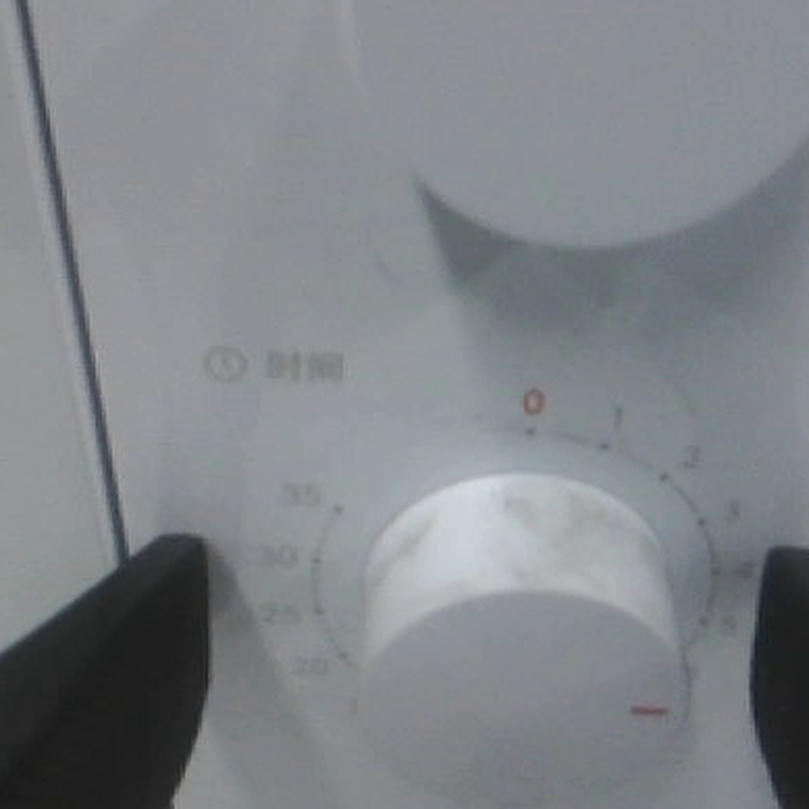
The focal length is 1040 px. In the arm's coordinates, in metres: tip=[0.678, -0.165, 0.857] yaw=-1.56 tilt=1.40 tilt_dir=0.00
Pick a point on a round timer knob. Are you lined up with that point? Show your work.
Round timer knob: pixel (523, 608)
Going straight down, the gripper lands at: (494, 610)
Offset right in the picture ~ 0.001 m
Offset up in the picture ~ -0.012 m
Picture right, in the arm's axes = (cos(yaw), sin(yaw)) = (cos(-1.56), sin(-1.56)) = (0.011, -1.000)
Picture up, in the arm's axes = (-sin(yaw), cos(yaw)) = (1.000, 0.011)
Move = offset right * picture right + offset up * picture up = 0.001 * (0.011, -1.000) + (-0.012) * (1.000, 0.011) = (-0.012, -0.001) m
Target = tip + move = (0.678, -0.165) + (-0.012, -0.001) = (0.666, -0.166) m
Length of the move = sqrt((-0.012)**2 + (-0.001)**2) = 0.012 m
Lined up (within 0.02 m)? 0.012 < 0.02, so yes
